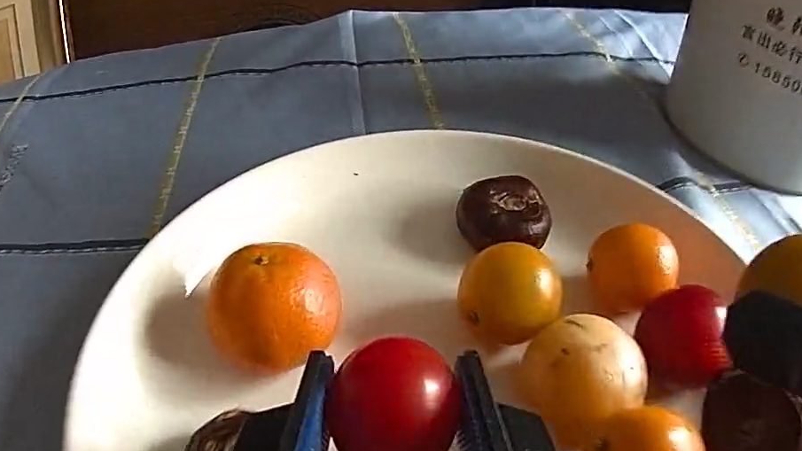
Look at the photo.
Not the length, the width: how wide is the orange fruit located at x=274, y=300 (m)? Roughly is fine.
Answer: 0.04 metres
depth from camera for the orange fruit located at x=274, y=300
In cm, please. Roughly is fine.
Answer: 17 centimetres
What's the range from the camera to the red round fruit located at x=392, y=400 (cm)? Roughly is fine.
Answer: 10 centimetres
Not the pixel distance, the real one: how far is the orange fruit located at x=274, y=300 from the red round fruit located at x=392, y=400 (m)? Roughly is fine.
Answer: 0.08 metres
